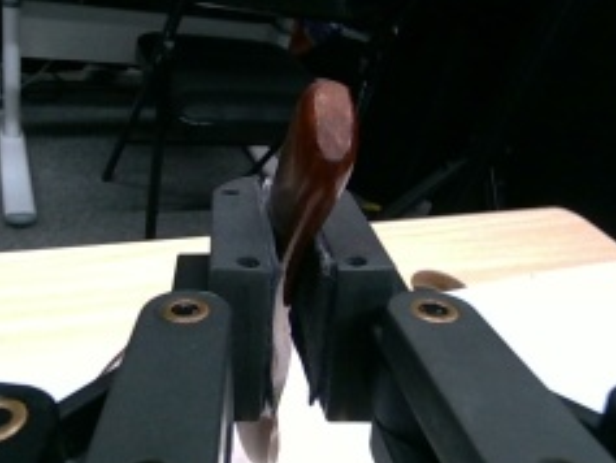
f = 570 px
Q1. Depth check: which is nearer the camera, the spot at pixel 492,131 or the spot at pixel 310,29?
Options: the spot at pixel 310,29 | the spot at pixel 492,131
A1. the spot at pixel 492,131

Q2. Depth check: which is nearer the camera, the spot at pixel 16,308 or the spot at pixel 222,71?
Options: the spot at pixel 222,71 | the spot at pixel 16,308
A2. the spot at pixel 16,308

Q3. Depth check: which is nearer the camera, the spot at pixel 94,107 or the spot at pixel 24,336?
Options: the spot at pixel 24,336 | the spot at pixel 94,107
A3. the spot at pixel 24,336

